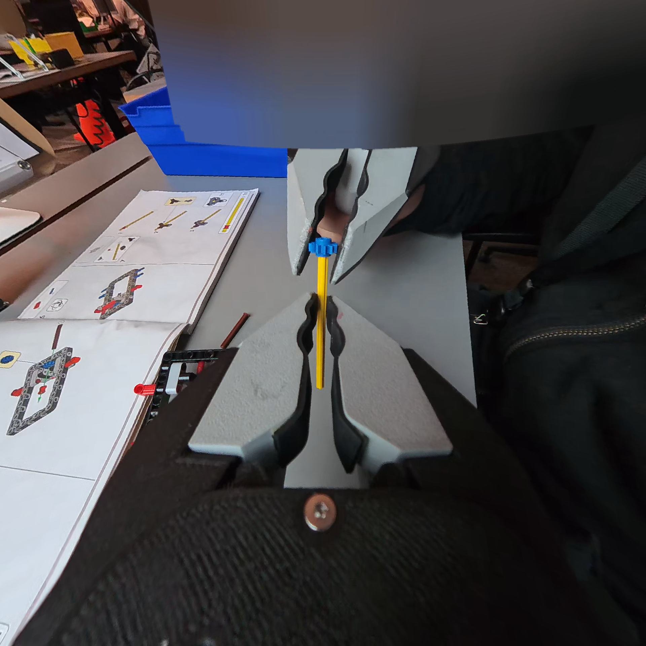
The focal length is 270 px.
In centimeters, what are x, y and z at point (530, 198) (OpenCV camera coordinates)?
(22.6, -13.6, 29.5)

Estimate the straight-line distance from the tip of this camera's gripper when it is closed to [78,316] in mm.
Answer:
269

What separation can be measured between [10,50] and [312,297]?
90.71 inches

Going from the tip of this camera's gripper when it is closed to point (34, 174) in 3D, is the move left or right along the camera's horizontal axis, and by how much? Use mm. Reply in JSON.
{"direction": "left", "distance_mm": 400}

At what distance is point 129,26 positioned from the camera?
3.37 metres

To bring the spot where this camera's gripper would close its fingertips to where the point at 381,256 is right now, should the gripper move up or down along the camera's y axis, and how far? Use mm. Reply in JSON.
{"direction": "up", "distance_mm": 59}

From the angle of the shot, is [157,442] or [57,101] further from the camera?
[57,101]

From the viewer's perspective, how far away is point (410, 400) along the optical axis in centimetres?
7.6

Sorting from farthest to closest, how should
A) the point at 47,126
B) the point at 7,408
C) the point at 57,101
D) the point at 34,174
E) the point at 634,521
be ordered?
the point at 47,126
the point at 57,101
the point at 34,174
the point at 7,408
the point at 634,521

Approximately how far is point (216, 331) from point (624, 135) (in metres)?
0.33

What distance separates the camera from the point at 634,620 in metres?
0.14

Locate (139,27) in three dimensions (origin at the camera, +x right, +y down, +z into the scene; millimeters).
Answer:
(-2240, -3604, 3301)

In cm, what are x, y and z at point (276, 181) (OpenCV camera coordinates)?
(-7.6, -22.9, 43.8)

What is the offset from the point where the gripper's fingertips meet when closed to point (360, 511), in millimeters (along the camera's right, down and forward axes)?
(7, 50, -102)

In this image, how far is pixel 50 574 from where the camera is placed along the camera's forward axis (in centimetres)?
14.8

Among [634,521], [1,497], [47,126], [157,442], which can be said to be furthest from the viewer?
[47,126]

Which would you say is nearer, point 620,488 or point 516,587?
point 516,587

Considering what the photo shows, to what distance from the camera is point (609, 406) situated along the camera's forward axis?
14.7 centimetres

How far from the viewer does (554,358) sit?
0.18 m

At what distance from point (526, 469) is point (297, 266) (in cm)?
19.4

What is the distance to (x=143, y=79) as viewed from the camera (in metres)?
2.37

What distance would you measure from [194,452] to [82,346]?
0.838ft

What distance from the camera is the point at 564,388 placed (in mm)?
166

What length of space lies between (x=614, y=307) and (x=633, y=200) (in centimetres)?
6.1

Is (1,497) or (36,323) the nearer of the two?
(1,497)

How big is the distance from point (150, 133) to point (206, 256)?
286mm

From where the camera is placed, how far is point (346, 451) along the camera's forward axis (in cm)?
7.6
